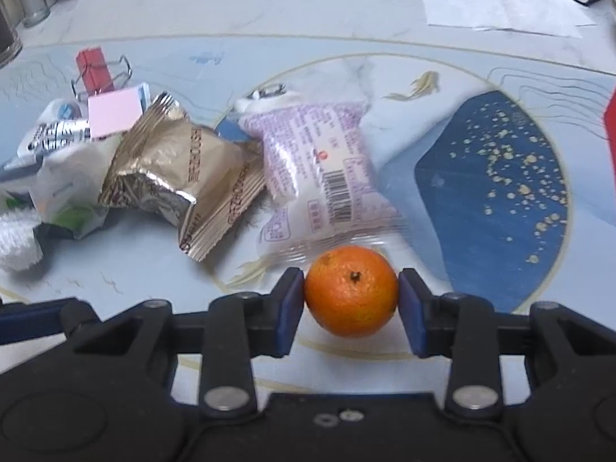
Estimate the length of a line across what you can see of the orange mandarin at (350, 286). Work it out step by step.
True size ≈ 3.2 cm
Edge pixels: (350, 245), (350, 338)
Apparent size = 338 − 245 = 93 px
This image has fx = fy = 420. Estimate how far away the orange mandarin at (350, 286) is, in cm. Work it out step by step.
Distance from the camera = focal length × true size / apparent size = 420 × 3.2 / 93 = 14.5 cm
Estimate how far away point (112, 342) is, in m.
0.072
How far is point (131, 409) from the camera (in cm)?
4.8
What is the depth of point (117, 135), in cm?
23.5
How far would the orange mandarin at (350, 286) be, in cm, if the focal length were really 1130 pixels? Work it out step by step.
Distance from the camera = focal length × true size / apparent size = 1130 × 3.2 / 93 = 38.9 cm
